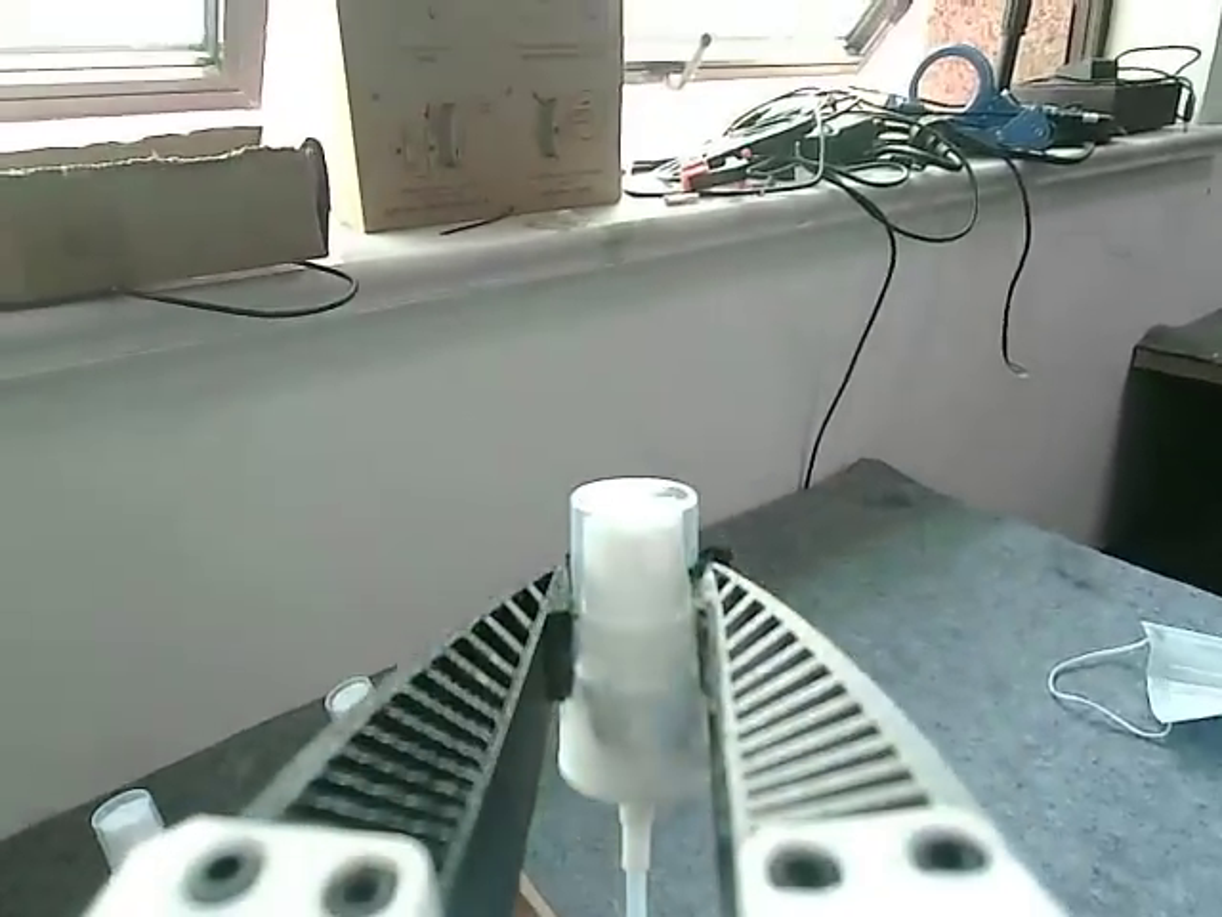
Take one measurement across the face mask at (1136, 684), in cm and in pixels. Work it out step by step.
Actual size ≈ 6.9 cm
Opposite edges: (1127, 730), (1149, 623)
Size in the image = √((1149 - 1127)² + (730 - 623)²) = 109 px
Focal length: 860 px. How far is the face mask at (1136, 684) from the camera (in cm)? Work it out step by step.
Depth = focal length × actual size / size in the image = 860 × 6.9 / 109 = 54.4 cm
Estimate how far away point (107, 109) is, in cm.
75.3
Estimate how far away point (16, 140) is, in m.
0.72
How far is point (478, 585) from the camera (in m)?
0.58
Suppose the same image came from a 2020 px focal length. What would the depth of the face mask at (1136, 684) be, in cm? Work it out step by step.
Depth = focal length × actual size / size in the image = 2020 × 6.9 / 109 = 127.9 cm
